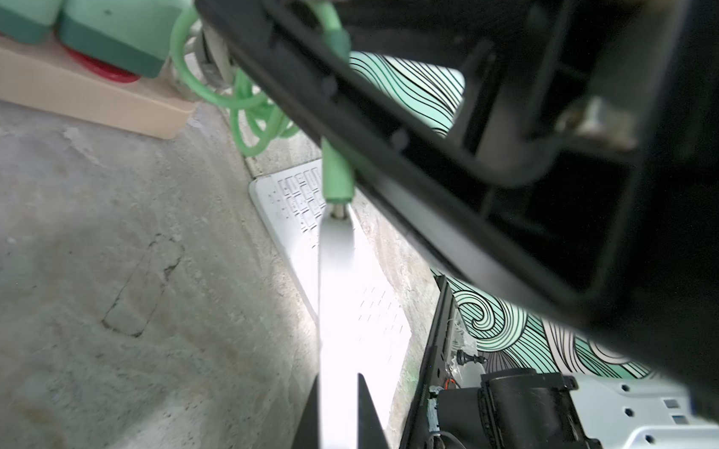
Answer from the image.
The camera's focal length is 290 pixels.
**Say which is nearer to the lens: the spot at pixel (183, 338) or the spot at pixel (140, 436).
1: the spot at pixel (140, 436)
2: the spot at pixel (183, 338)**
1

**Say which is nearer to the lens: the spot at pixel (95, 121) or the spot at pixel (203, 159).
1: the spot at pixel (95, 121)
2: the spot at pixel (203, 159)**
1

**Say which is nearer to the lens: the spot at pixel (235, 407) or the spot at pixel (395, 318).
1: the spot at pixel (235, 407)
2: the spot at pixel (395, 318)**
1

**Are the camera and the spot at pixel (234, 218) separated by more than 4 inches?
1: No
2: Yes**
2

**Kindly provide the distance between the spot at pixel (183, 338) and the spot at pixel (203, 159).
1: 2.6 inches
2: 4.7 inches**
2

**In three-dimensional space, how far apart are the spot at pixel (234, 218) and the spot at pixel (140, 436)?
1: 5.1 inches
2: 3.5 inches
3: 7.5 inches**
1

